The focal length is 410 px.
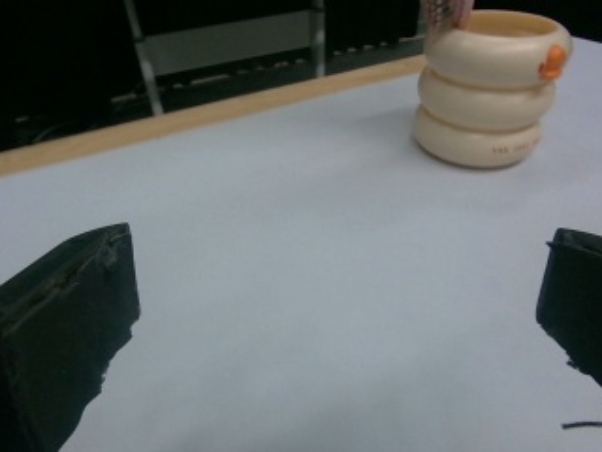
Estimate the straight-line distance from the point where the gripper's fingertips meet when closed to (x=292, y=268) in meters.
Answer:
0.140

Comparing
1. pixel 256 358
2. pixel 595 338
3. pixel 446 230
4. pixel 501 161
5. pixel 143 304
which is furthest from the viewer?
pixel 501 161

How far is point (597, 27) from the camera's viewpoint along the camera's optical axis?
750 mm

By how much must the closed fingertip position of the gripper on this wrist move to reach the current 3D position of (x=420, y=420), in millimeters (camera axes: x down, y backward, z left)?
(78, -64, -43)

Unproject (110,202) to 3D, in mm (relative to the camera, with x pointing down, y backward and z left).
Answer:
(-18, -311, 146)

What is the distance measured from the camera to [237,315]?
0.225 m

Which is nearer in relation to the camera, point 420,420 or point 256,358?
point 420,420

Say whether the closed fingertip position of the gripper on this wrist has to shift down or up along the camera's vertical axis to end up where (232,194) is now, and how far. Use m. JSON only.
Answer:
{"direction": "up", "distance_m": 0.031}

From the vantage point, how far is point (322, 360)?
0.202 meters

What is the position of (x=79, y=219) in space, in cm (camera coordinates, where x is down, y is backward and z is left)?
(-0.5, -29.5, 16.1)

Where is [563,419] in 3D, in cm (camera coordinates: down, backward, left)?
(8.4, -17.6, -11.4)

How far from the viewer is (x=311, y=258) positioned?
0.257m

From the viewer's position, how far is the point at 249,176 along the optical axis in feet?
1.096

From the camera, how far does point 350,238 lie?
271mm

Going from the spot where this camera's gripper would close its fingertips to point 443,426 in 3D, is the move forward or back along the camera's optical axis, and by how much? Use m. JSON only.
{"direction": "forward", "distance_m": 0.062}

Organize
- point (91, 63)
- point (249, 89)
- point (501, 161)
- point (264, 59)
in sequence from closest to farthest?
1. point (501, 161)
2. point (91, 63)
3. point (264, 59)
4. point (249, 89)

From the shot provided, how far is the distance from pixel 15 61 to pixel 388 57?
180.6 centimetres

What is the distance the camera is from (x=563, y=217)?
281 millimetres

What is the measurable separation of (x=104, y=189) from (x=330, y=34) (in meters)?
2.225

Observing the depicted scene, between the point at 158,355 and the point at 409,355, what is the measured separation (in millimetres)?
126

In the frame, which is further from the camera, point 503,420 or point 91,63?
point 91,63

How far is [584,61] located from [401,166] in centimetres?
35.8

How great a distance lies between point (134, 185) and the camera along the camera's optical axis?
0.328 meters

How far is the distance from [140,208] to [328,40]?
2.250 meters

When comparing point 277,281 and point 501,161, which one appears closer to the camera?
point 277,281

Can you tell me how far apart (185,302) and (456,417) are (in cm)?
15.1

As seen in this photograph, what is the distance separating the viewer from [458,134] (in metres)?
0.316
